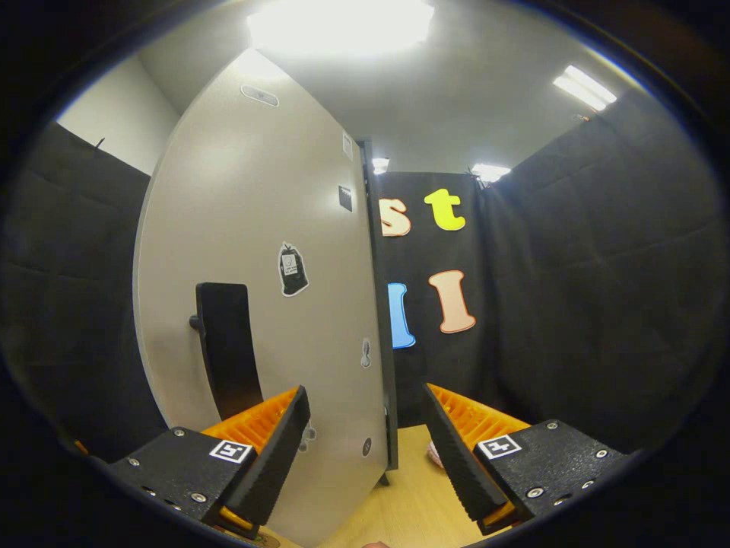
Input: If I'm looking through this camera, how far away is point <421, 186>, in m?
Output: approximately 0.374 meters
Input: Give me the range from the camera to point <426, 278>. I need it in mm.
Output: approximately 318 millimeters
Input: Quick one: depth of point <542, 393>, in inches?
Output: approximately 8.1 inches
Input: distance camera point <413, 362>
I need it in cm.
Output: approximately 28.3 centimeters
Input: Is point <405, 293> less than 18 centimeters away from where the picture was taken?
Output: no
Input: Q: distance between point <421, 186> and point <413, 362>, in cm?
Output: approximately 30.9 centimeters
